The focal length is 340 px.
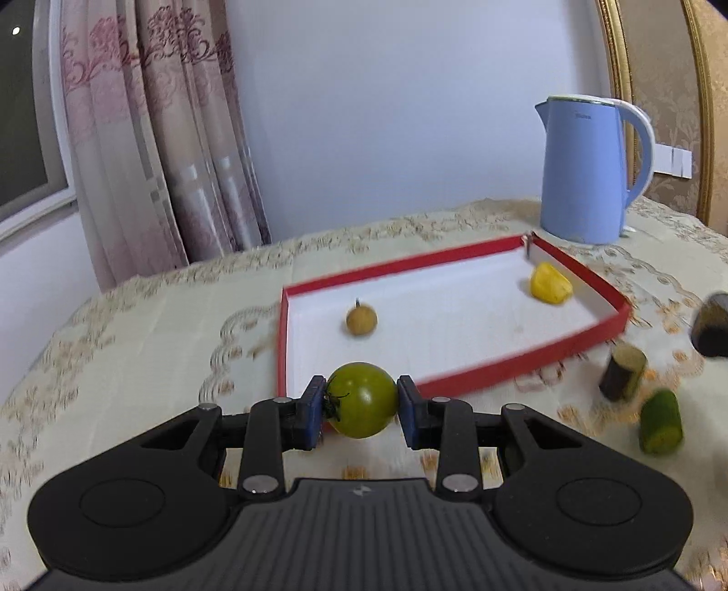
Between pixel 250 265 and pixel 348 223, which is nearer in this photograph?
pixel 250 265

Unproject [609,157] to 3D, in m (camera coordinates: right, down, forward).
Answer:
(0.375, -0.219, 0.379)

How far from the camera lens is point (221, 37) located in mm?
921

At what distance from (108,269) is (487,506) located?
97.2 cm

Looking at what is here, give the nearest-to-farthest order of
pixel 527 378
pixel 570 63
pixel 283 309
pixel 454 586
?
pixel 454 586 → pixel 527 378 → pixel 283 309 → pixel 570 63

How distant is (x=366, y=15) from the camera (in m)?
0.83

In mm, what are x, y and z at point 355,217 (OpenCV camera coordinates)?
(-25, -313, 1228)

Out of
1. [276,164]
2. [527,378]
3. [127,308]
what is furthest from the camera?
[276,164]

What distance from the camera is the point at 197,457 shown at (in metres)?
0.07

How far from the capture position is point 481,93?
0.89 m

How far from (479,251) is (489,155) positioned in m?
0.79

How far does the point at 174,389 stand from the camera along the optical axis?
0.30m

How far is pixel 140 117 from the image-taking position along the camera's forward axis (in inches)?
24.93

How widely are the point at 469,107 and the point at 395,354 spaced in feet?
3.21

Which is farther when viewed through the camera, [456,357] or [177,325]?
[177,325]

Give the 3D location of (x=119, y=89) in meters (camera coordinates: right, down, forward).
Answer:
(-0.589, -0.518, 0.543)

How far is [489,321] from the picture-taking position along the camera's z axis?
0.32 metres

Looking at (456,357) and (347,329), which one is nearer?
(456,357)

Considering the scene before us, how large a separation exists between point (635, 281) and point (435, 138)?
2.837 ft

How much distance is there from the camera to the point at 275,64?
0.98 m

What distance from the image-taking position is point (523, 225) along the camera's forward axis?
1.717 feet

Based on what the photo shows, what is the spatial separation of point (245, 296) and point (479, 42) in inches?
39.77

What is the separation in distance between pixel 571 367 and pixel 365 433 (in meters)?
0.21
